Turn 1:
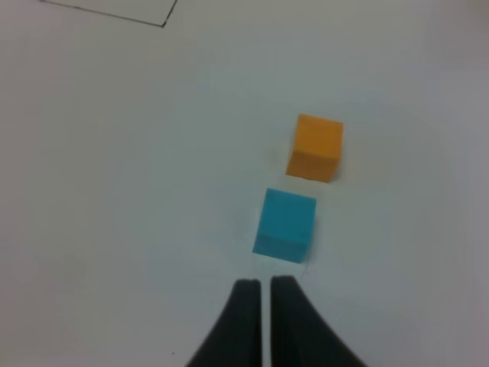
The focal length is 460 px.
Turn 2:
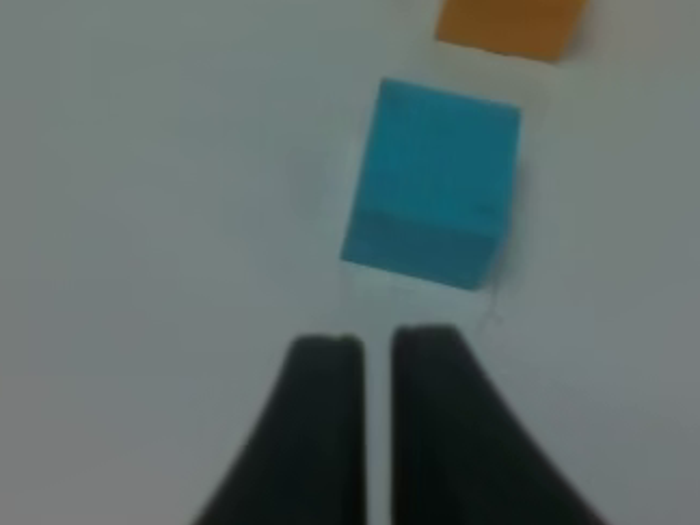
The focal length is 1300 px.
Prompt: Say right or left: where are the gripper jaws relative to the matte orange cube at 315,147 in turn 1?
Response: left

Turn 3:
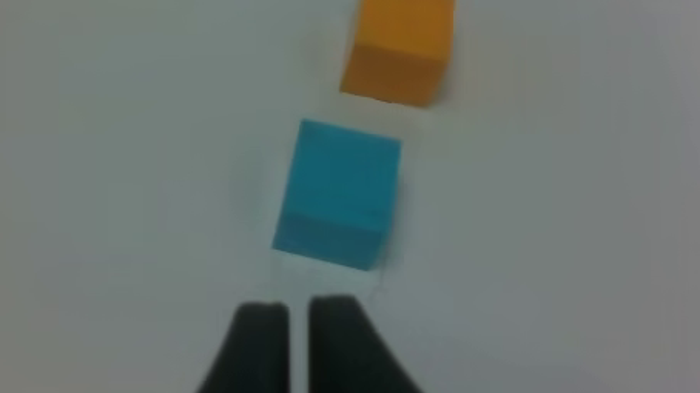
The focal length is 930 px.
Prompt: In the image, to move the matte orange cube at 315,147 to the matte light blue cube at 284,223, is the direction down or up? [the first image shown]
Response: down

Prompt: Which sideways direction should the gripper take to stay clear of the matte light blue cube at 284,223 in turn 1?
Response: left

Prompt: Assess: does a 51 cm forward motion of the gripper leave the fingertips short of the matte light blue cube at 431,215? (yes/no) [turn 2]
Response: no

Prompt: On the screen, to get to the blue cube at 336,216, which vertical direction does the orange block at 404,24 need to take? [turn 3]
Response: down

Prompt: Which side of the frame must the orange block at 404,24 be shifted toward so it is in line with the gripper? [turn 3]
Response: left

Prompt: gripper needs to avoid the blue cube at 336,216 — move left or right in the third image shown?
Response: left

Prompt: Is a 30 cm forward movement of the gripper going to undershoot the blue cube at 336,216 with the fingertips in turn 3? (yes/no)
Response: no

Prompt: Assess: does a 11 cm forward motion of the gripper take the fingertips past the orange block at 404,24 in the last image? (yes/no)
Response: no

